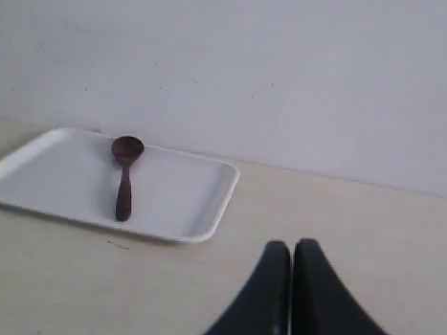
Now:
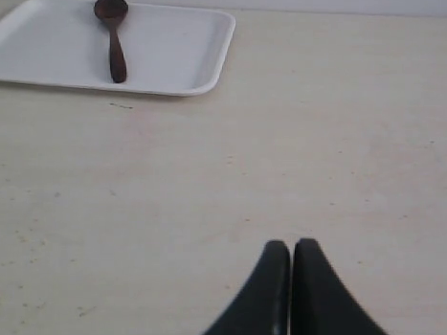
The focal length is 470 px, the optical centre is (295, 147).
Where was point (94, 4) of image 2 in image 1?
[113, 141]
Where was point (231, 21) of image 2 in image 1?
[235, 173]
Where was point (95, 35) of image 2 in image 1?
[107, 172]
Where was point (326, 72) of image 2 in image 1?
[318, 235]
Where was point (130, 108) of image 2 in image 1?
[127, 249]
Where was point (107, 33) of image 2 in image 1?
[119, 171]
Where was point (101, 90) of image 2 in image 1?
[103, 227]
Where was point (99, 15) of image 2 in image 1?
[115, 153]
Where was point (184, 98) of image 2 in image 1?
[180, 244]
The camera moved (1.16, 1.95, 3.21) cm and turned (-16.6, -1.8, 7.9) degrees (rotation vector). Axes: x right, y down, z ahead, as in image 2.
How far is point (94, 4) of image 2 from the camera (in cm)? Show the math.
In image 1: (113, 141)
Lens distortion: small
Without the rotation = (113, 141) rotated by (16.6, 1.8, -7.9) degrees = (114, 27)
Shift in y = 27 - 4 = 23 px
Pixels from centre = 27 - 147 = -120 px
Depth = (focal length * move down - pixels from centre * move ahead) / shift = (470 * 1.95 - (-120) * 3.21) / 23 = (916.5 - (-385.2)) / 23 = 1301.7 / 23 = 56.6 cm
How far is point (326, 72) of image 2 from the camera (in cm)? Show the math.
In image 1: (318, 235)
Lens distortion: small
Without the rotation = (318, 235) rotated by (16.6, 1.8, -7.9) degrees = (335, 93)
Shift in y = 93 - 72 = 21 px
Pixels from centre = 93 - 147 = -54 px
Depth = (focal length * move down - pixels from centre * move ahead) / shift = (470 * 1.95 - (-54) * 3.21) / 21 = (916.5 - (-173.34)) / 21 = 1089.84 / 21 = 51.9 cm
